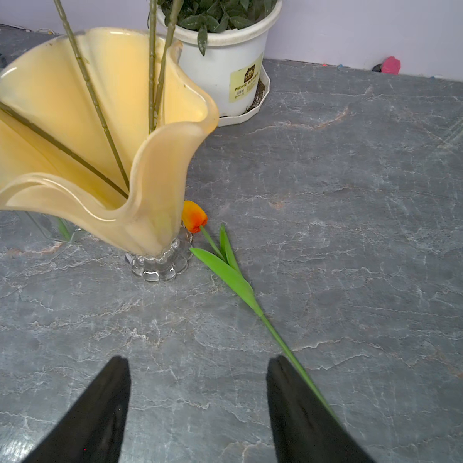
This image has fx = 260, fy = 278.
The gripper's remaining advance to be level with the orange tulip seen at (194,216) is 247 mm.
The sideways correction needed to align the end effector with the orange tulip seen at (194,216) is 4 mm to the left.
